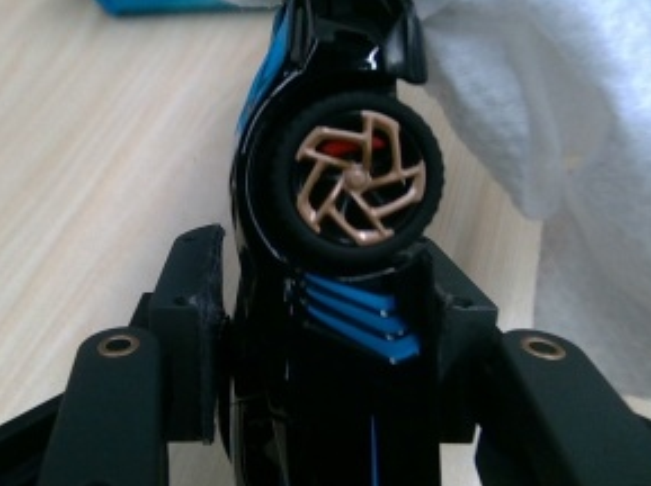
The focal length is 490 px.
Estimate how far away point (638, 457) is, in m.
0.049
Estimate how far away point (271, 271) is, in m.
0.078
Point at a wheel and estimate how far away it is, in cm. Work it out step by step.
Position in the image: (354, 187)
Opposite edges: (354, 93), (354, 271)
Apparent size = 271 - 93 = 178 px
Actual size ≈ 2.7 cm
Depth = focal length * actual size / apparent size = 490 * 2.7 / 178 = 7.4 cm
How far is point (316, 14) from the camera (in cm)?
8.2
